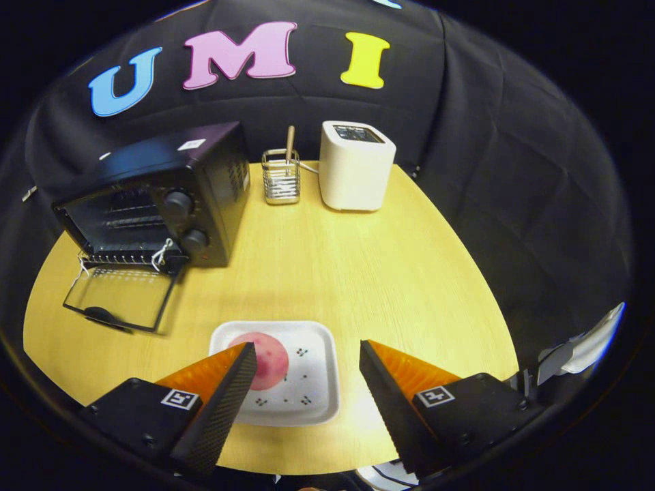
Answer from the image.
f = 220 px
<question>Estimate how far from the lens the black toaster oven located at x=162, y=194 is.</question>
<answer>19.5 centimeters</answer>
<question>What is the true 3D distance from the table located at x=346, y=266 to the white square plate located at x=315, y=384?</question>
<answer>19.8 centimeters</answer>
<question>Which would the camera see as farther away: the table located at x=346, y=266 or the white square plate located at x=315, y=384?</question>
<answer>The table</answer>
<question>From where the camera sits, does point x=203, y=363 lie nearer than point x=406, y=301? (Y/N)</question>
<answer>Y</answer>
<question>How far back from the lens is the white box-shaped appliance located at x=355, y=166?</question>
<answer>36.0 centimeters</answer>
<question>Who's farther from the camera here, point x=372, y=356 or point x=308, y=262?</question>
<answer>Point x=308, y=262</answer>
